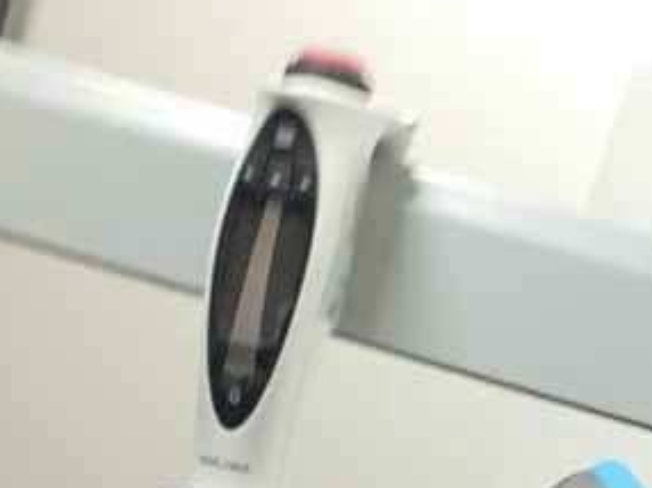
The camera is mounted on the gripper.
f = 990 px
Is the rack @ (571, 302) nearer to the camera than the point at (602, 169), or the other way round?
rack @ (571, 302)
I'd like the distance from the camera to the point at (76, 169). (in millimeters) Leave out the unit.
303
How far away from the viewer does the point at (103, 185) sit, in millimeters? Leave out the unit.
300
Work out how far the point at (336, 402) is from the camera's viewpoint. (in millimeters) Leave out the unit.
1060
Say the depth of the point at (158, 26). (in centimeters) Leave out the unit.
113.6
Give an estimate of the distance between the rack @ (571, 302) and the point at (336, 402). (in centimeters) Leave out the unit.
81.8
